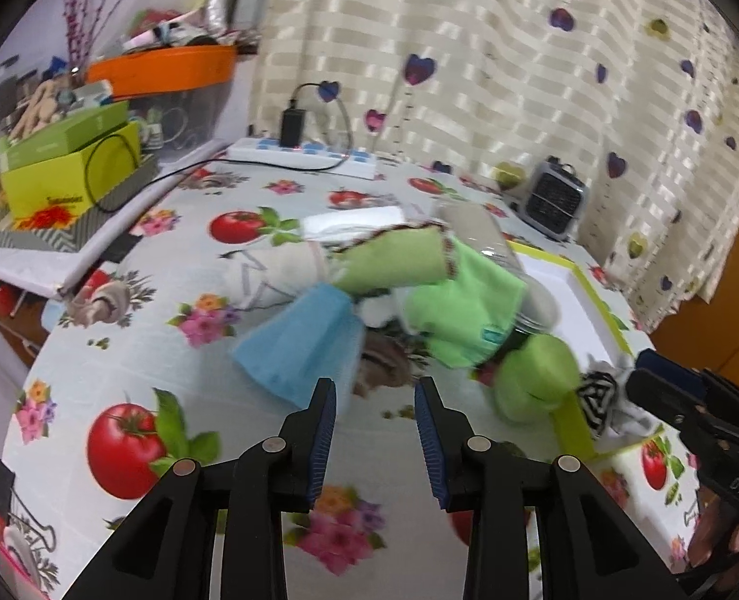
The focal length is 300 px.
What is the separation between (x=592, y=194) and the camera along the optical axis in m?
0.58

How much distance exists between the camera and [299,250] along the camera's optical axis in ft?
0.76

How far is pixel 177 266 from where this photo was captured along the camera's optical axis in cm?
24.8

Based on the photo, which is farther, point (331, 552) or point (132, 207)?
point (132, 207)

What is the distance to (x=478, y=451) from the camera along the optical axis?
0.07 m

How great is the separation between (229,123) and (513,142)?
0.62m

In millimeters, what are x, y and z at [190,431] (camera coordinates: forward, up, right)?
(154, -82, -113)

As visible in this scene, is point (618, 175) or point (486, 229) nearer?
point (486, 229)

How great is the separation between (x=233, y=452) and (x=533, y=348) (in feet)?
0.68

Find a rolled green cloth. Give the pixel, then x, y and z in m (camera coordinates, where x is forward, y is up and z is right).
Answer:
(394, 259), at (0.223, 0.030, 0.019)

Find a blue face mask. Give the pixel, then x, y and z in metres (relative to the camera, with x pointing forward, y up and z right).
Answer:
(302, 350), at (0.181, -0.031, -0.041)

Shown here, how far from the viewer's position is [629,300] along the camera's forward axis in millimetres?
797

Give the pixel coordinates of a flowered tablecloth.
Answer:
(142, 363)

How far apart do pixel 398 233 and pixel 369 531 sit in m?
0.21

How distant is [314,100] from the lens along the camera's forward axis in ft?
1.59

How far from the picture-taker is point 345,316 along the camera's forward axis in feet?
0.67

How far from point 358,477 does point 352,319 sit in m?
0.10

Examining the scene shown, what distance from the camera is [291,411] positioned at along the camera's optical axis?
0.18m

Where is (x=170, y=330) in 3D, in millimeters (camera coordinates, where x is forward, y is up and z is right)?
(201, -23, -156)

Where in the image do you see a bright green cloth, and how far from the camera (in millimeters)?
(465, 311), 231 millimeters

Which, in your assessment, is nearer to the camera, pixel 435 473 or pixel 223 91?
pixel 435 473
